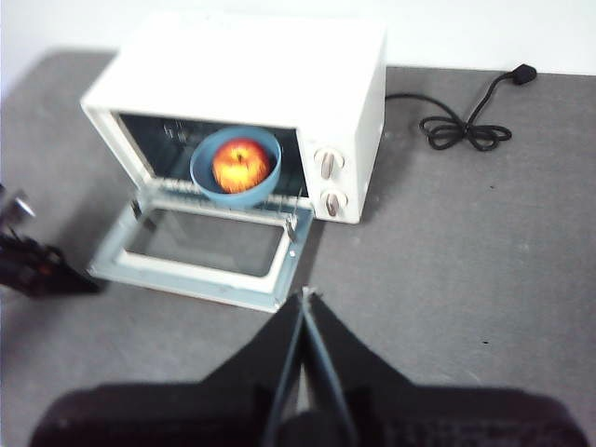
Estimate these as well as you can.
the apple, width
No need to be exact. Say it as you would aloud.
seven centimetres

Tell me how far into the scene the blue bowl sits, measured from the camera. No need to be exact. Say it as you would aloud.
fifty-five centimetres

Camera distance of the apple? No need to be exact. Say it as you would aloud.
fifty-three centimetres

